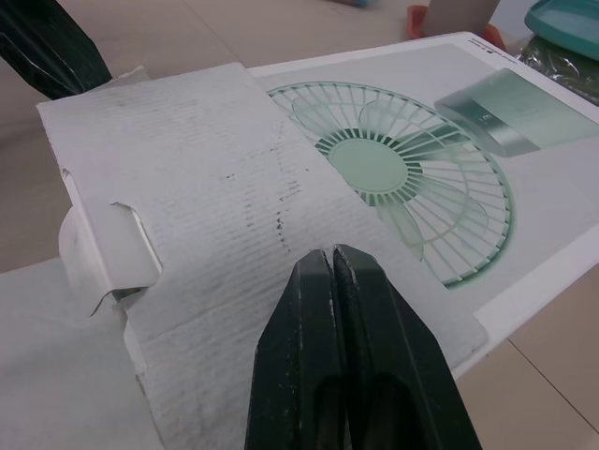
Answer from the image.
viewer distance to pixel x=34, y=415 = 14 cm
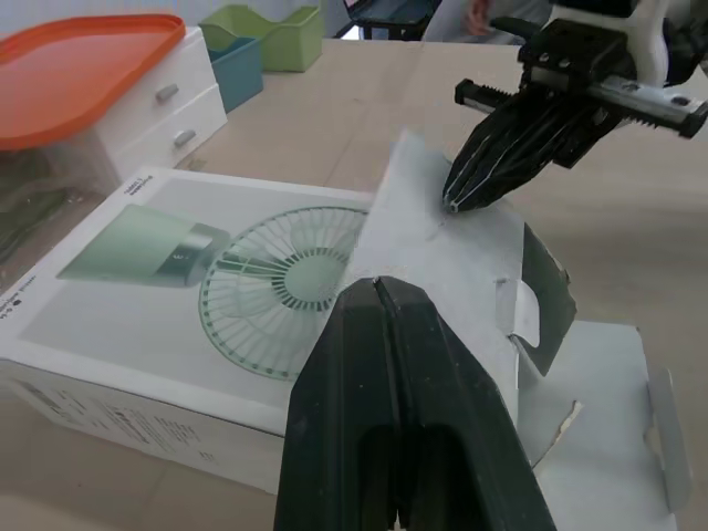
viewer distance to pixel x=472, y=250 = 20 cm
